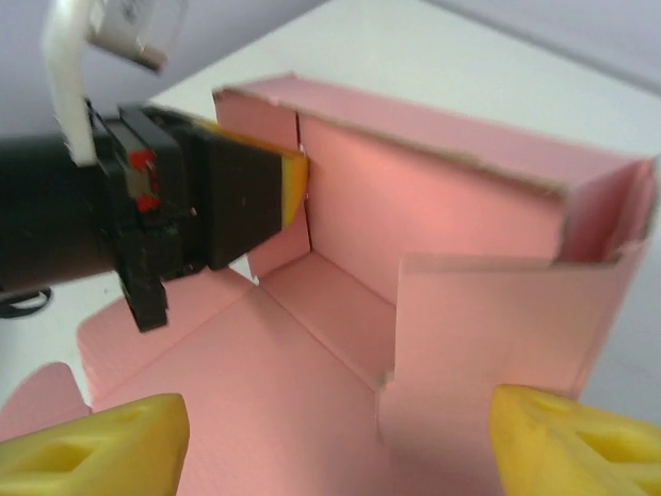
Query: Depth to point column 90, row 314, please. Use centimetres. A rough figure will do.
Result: 38 centimetres
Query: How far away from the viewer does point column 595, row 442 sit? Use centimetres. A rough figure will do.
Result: 7 centimetres
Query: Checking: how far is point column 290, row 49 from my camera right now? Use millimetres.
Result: 570 millimetres
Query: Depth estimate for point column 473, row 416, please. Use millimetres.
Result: 102 millimetres
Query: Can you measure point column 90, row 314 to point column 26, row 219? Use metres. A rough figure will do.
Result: 0.29 metres
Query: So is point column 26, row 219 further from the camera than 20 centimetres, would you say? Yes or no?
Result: no
